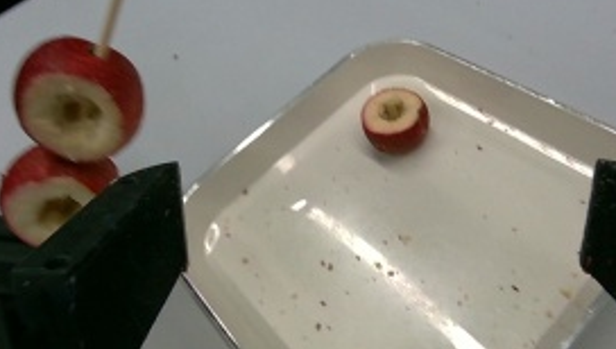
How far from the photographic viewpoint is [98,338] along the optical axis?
0.222ft

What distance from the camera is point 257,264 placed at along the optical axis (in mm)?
208

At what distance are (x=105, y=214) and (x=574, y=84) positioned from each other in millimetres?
208

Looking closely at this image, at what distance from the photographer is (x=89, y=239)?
0.069 metres

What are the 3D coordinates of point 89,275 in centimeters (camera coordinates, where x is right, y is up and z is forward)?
(-2.8, -1.3, 6.6)

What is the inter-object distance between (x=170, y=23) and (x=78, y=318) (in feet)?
1.044

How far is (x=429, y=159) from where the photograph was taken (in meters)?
0.211

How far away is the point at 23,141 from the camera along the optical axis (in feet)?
1.037

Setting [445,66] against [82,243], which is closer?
[82,243]

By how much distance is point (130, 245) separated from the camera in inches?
3.02

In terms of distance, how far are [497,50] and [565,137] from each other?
6.9 centimetres

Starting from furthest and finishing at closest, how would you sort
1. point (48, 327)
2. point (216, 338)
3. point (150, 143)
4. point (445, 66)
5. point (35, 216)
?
point (150, 143) → point (445, 66) → point (216, 338) → point (35, 216) → point (48, 327)

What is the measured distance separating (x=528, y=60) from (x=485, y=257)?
0.108 metres

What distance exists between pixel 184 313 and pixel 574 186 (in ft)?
0.537

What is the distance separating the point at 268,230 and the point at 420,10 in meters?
0.155

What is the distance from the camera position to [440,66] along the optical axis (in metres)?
0.227

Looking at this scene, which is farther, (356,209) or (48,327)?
(356,209)

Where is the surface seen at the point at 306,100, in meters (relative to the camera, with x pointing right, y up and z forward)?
(0.000, 0.036, 0.237)

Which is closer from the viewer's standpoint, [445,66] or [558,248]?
[558,248]

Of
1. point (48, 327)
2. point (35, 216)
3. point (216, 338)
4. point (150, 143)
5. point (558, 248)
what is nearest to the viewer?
point (48, 327)

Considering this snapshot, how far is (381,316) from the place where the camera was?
7.04 inches

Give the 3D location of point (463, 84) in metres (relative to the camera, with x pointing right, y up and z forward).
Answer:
(0.071, 0.041, 0.220)

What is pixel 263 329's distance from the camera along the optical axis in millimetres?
191
